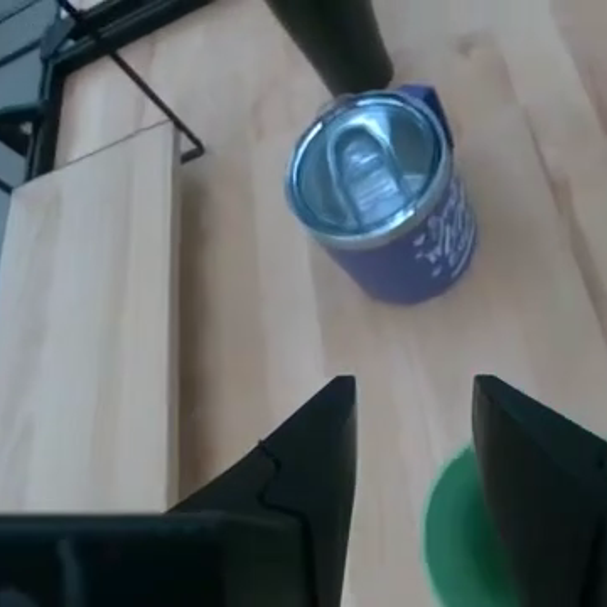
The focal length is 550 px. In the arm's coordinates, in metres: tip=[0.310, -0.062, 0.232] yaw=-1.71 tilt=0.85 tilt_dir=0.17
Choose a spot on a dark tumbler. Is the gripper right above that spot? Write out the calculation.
Dark tumbler: at (338, 44)
Spot straight below the gripper: (523, 513)
Offset right in the image ≈ -0.089 m
Offset up in the image ≈ 0.329 m
Image right, in the arm's axes = (cos(yaw), sin(yaw)) = (cos(-1.71), sin(-1.71)) = (-0.139, -0.990)
Image up, in the arm's axes = (-sin(yaw), cos(yaw)) = (0.990, -0.139)
Move = offset right × image right + offset up × image up = -0.089 × (-0.139, -0.990) + 0.329 × (0.990, -0.139) = (0.338, 0.042) m
Goal = tip + move = (0.310, -0.062) + (0.338, 0.042) = (0.648, -0.020) m
Distance to move = √(0.338² + 0.042²) = 0.341 m
Lined up (within 0.02 m)? 0.341 ≥ 0.02, so no
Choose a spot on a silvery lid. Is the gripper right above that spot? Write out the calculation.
Silvery lid: at (368, 167)
Spot straight below the gripper: (523, 513)
Offset right in the image ≈ -0.057 m
Offset up in the image ≈ 0.183 m
Image right, in the arm's axes = (cos(yaw), sin(yaw)) = (cos(-1.71), sin(-1.71)) = (-0.139, -0.990)
Image up, in the arm's axes = (-sin(yaw), cos(yaw)) = (0.990, -0.139)
Move = offset right × image right + offset up × image up = -0.057 × (-0.139, -0.990) + 0.183 × (0.990, -0.139) = (0.189, 0.031) m
Goal = tip + move = (0.310, -0.062) + (0.189, 0.031) = (0.499, -0.031) m
Distance to move = √(0.189² + 0.031²) = 0.192 m
Lined up (within 0.02 m)? 0.192 ≥ 0.02, so no
